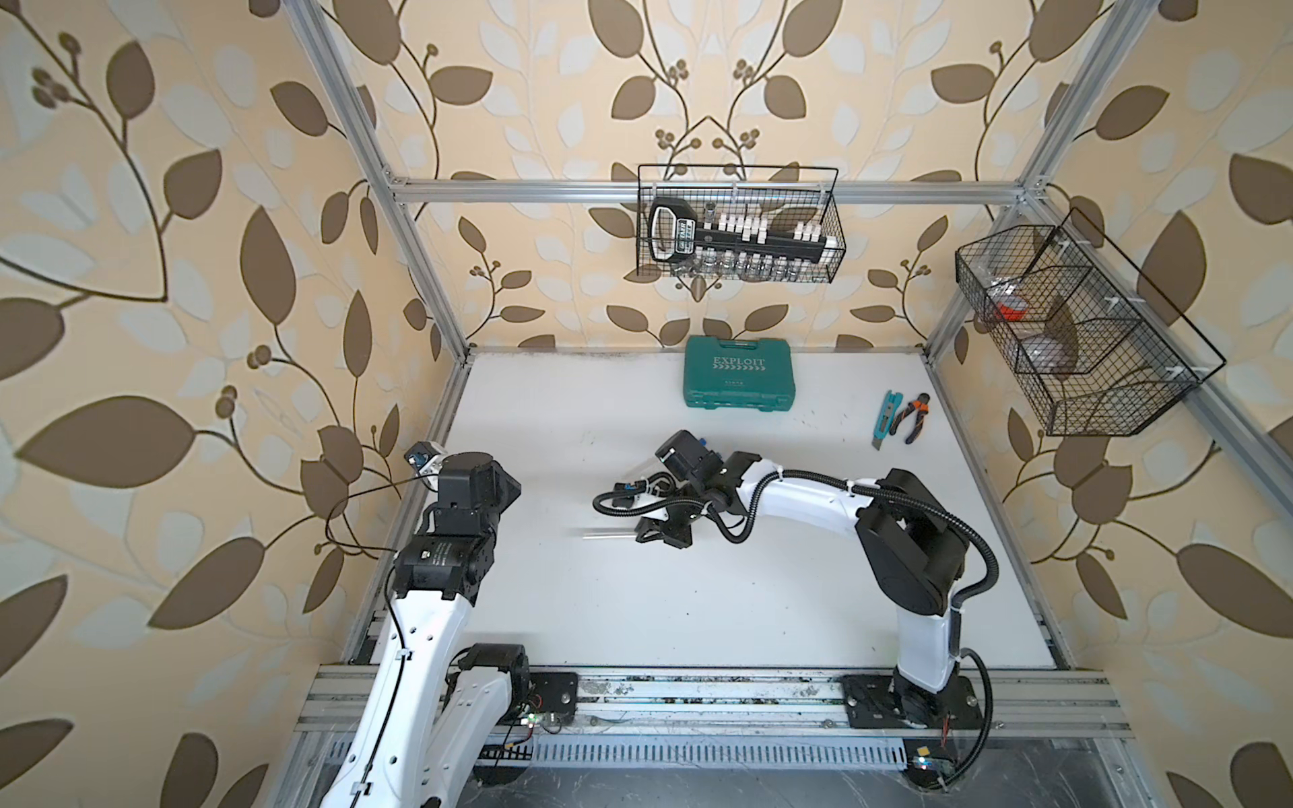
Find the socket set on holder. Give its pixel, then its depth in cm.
(674, 225), 84.7 cm
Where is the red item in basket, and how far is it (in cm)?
(1013, 307), 82.1 cm
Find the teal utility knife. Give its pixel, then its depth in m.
(885, 413), 1.095 m
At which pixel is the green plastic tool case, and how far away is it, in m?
(757, 372), 1.125 m
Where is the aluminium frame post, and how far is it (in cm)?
(1028, 191), 91.0 cm
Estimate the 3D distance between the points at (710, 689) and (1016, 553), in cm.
65.1
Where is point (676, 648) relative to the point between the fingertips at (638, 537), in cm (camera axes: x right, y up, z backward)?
6.5, -16.7, 4.8
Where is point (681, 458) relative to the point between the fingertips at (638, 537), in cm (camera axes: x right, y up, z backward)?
7.1, 15.1, 13.0
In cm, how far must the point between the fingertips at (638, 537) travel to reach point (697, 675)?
23.2
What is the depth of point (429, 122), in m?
0.86
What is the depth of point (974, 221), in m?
1.00
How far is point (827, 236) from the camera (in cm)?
83.4
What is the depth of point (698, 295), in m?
1.15
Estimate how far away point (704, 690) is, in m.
0.77
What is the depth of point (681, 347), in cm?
124.5
